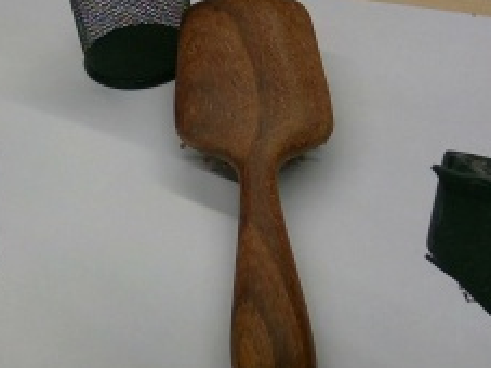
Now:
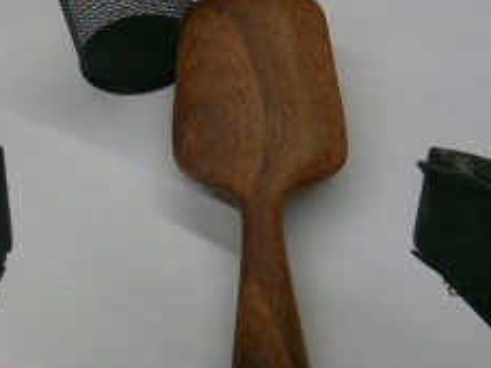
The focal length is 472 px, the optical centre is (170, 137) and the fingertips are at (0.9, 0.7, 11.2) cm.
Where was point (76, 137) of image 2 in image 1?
[81, 124]
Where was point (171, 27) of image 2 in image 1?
[171, 34]
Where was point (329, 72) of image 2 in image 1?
[315, 59]
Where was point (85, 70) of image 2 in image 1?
[89, 67]
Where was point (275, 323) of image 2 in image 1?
[272, 260]
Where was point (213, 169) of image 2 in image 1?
[212, 136]
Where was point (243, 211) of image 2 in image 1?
[241, 171]
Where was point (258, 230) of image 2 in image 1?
[254, 185]
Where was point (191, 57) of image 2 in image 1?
[191, 47]
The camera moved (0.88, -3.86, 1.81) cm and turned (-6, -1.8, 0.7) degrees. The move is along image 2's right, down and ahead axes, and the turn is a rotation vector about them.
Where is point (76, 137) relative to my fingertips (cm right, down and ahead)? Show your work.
Same point in image 1: (81, 124)
Lens distortion: small
With the camera's turn undone = (81, 124) rotated by (6, 1.8, -0.7) degrees = (95, 75)
Shift in y = 75 − 137 = -62 px
Pixels from centre = 75 − 137 = -62 px
Depth = (focal length × move down − pixels from centre × move ahead) / shift = (472 × (-3.86) − (-62) × 1.81) / (-62) = (-1821.92 − (-112.22)) / (-62) = -1709.7 / (-62) = 27.6 cm
Right of the camera = (x − centre x) × depth / focal length = (76 − 170) × 27.6 / 472 = -5.5 cm
Down from the camera = (y − centre y) × depth / focal length = (137 − 137) × 27.6 / 472 = 0.0 cm
Offset = (right, down, depth) − fingertips = (-5.5, 0.0, 27.6) − (0.9, 0.7, 11.2) = (-6.4, -0.7, 16.4) cm
Between the fingers? no
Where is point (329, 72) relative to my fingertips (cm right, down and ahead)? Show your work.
Same point in image 1: (315, 59)
Lens distortion: small
With the camera's turn undone = (315, 59) rotated by (6, 1.8, -0.7) degrees = (334, 4)
Shift in y = 4 − 72 = -68 px
Pixels from centre = 4 − 137 = -133 px
Depth = (focal length × move down − pixels from centre × move ahead) / shift = (472 × (-3.86) − (-133) × 1.81) / (-68) = (-1821.92 − (-240.73)) / (-68) = -1581.19 / (-68) = 23.3 cm
Right of the camera = (x − centre x) × depth / focal length = (329 − 170) × 23.3 / 472 = 7.8 cm
Down from the camera = (y − centre y) × depth / focal length = (72 − 137) × 23.3 / 472 = -3.2 cm
Offset = (right, down, depth) − fingertips = (7.8, -3.2, 23.3) − (0.9, 0.7, 11.2) = (6.9, -3.9, 12.1) cm
Between the fingers? no
